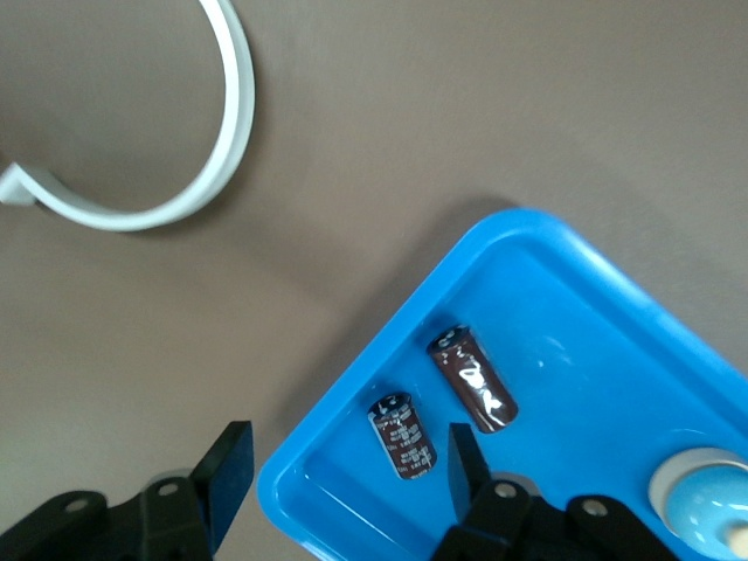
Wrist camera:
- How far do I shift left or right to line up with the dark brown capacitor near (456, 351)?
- Right by 5.5 cm.
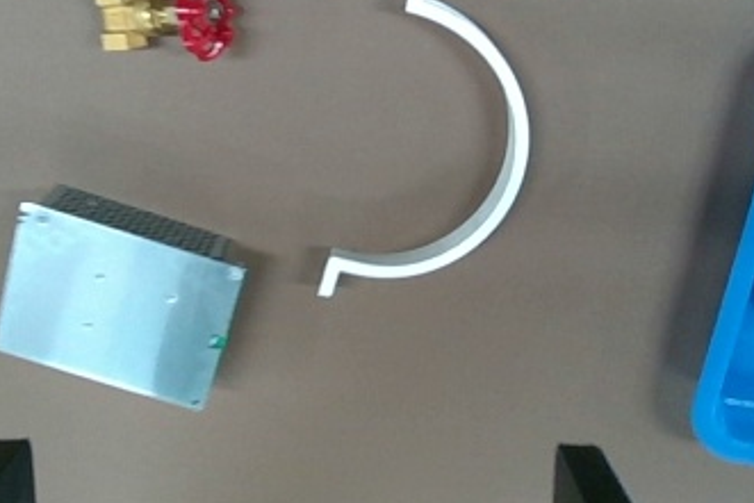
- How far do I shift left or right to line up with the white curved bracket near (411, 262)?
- Right by 4.6 cm.
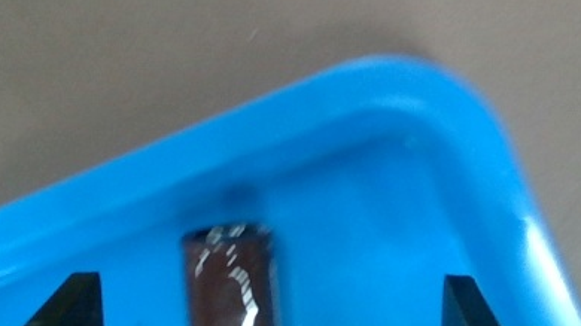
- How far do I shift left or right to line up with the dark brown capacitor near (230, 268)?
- Left by 1.4 cm.
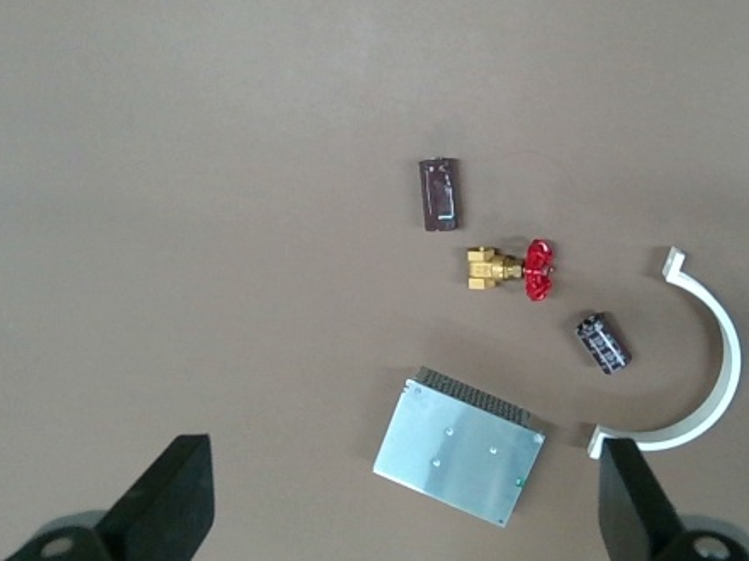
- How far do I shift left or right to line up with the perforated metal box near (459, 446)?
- Right by 2.1 cm.
